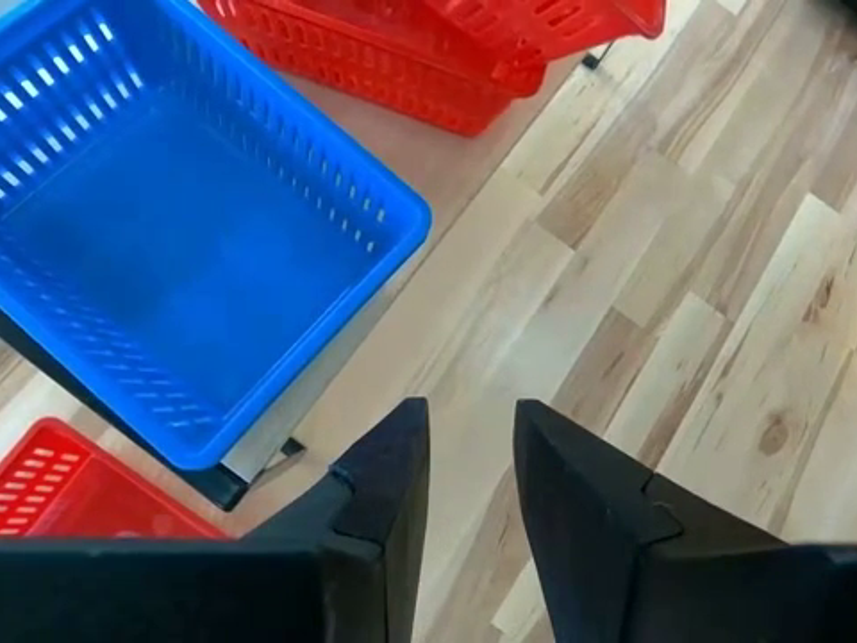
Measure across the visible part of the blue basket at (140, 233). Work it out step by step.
Physical size ≈ 12.8 cm
Opposite edges: (16, 347), (247, 52)
Apparent size = √((247 - 16)² + (347 - 52)²) = 375 px
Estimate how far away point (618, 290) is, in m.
0.44
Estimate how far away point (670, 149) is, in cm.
47.4
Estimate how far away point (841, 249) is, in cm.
47.6
